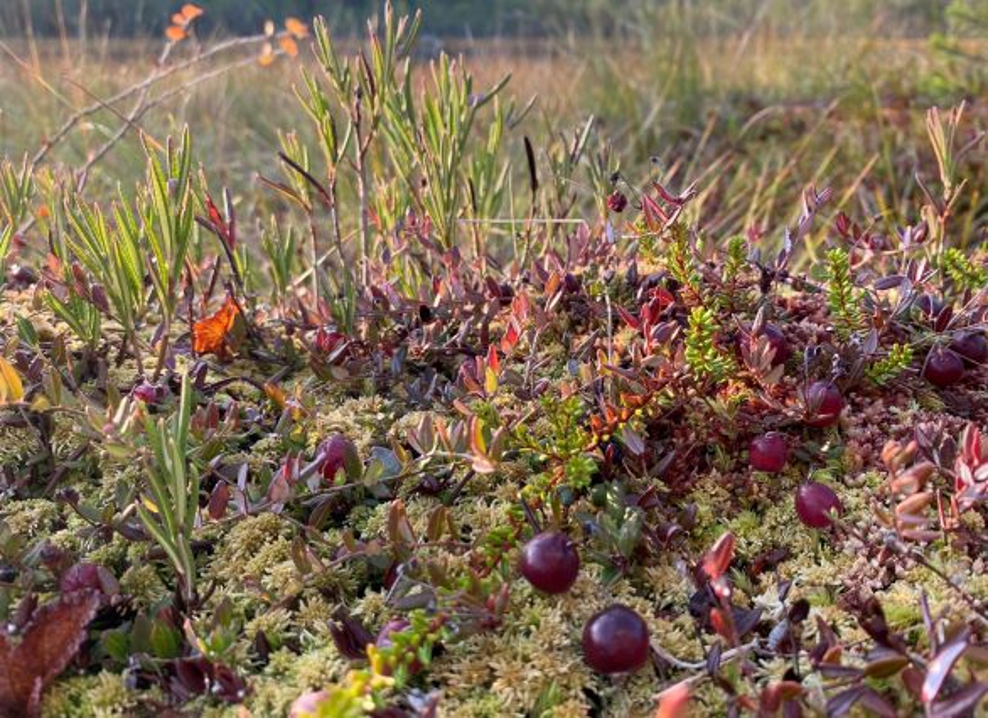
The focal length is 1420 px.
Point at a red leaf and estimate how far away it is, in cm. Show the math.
Pixel: (943, 666)
Opposite edges: (923, 701), (966, 629)
Apparent span = √((966 − 923)² + (701 − 629)²) = 84 px
Physical span ≈ 1.5 cm
Depth = focal length × physical span ÷ apparent span = 1420 × 1.5 ÷ 84 = 25.4 cm
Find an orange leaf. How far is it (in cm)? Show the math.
Pixel: (216, 331)
Opposite edges: (201, 353), (235, 302)
Apparent span = √((235 − 201)² + (353 − 302)²) = 61 px
Physical span ≈ 1.7 cm
Depth = focal length × physical span ÷ apparent span = 1420 × 1.7 ÷ 61 = 39.6 cm
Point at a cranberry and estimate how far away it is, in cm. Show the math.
Pixel: (616, 641)
Opposite edges: (594, 669), (636, 614)
Apparent span = √((636 − 594)² + (669 − 614)²) = 69 px
Physical span ≈ 1.3 cm
Depth = focal length × physical span ÷ apparent span = 1420 × 1.3 ÷ 69 = 26.8 cm
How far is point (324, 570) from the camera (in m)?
0.295
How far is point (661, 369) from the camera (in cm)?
33.0
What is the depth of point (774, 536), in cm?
31.4
